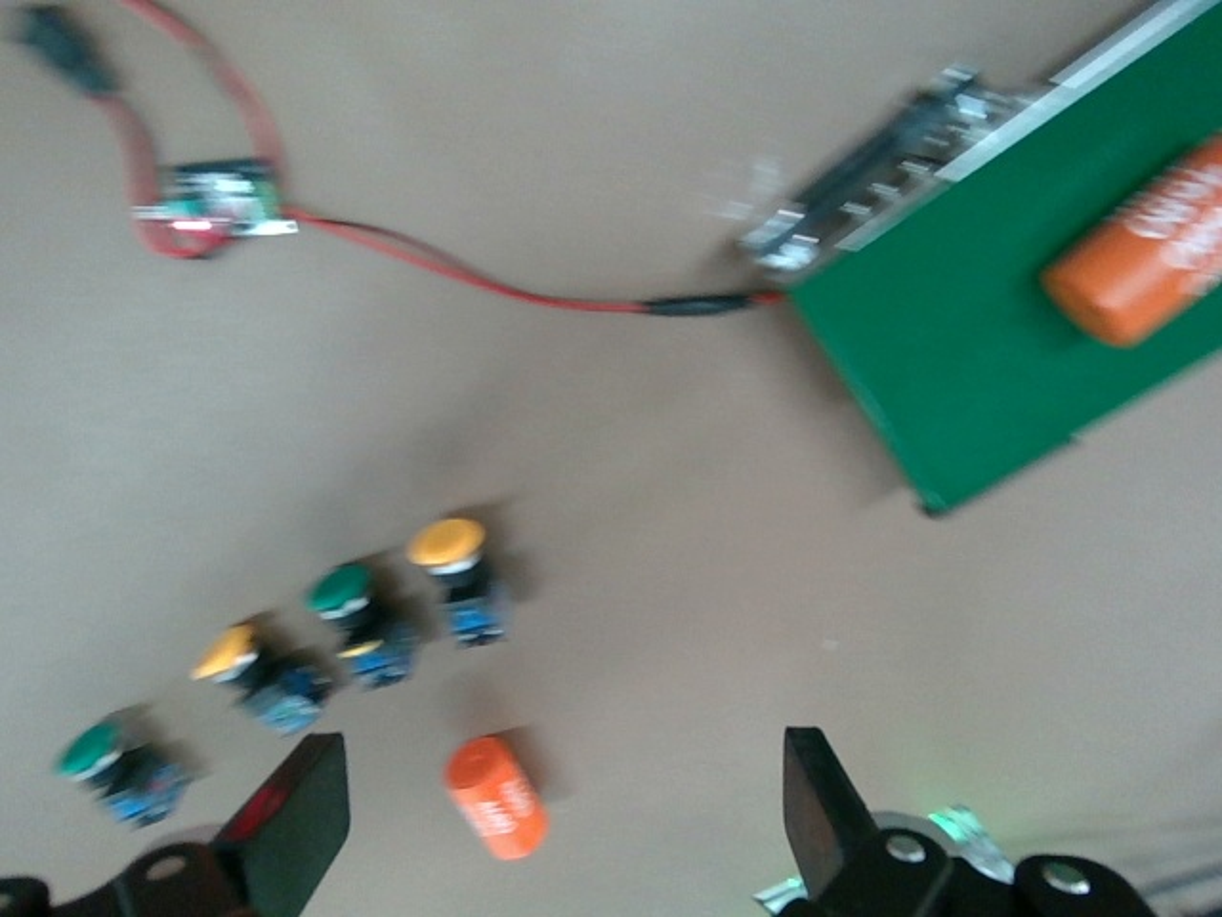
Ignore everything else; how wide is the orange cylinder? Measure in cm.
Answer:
5.2
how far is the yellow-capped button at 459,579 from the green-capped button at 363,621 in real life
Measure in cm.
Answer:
7.5
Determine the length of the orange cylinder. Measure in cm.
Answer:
9.3
